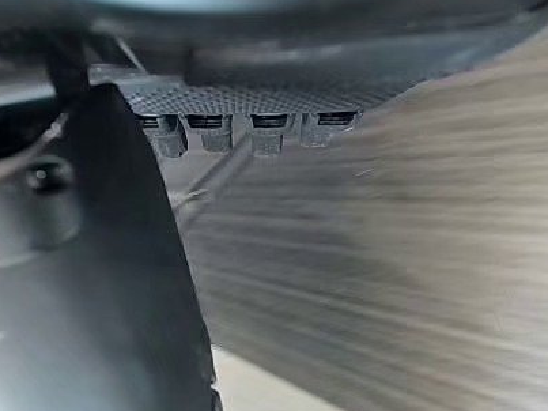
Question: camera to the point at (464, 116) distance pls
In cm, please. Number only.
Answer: 61.1

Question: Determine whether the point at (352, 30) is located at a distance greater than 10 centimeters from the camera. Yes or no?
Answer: No.

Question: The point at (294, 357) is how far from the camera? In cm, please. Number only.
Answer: 93.9

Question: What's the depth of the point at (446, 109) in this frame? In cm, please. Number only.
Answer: 62.6

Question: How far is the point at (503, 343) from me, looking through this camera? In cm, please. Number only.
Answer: 62.2

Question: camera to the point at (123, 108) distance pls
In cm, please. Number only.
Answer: 6.8

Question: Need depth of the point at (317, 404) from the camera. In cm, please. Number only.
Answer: 84.5

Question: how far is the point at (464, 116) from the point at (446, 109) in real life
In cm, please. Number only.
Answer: 2.7

